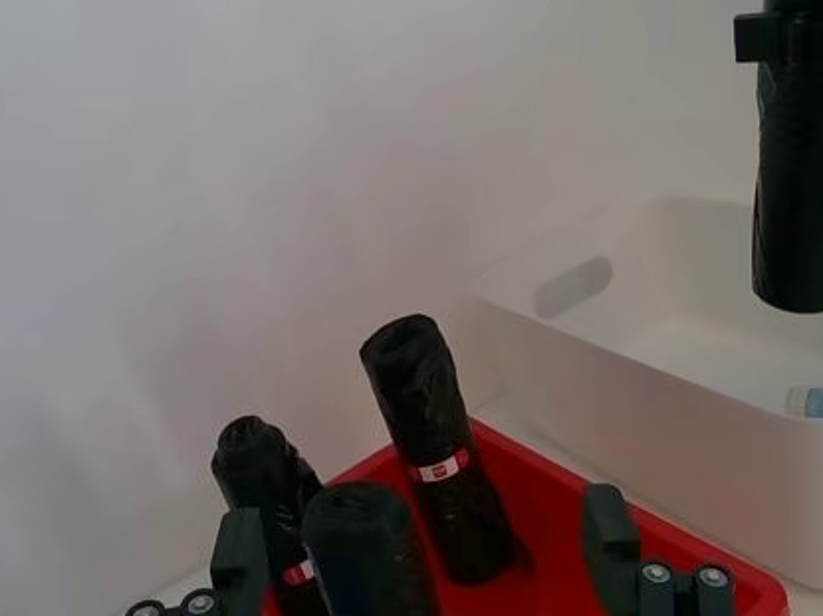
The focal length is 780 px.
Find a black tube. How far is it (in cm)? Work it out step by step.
Position in the image: (361, 539)
Edges: (329, 606), (426, 572)
Apparent size = sqrt((426 - 329)^2 + (606 - 572)^2) = 103 px
Actual size ≈ 3.7 cm
Distance = focal length * actual size / apparent size = 780 * 3.7 / 103 = 28.0 cm
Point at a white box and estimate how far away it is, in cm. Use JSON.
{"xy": [599, 357], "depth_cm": 45.2}
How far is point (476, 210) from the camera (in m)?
0.61
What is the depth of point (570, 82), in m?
0.63
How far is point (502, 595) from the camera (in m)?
0.44
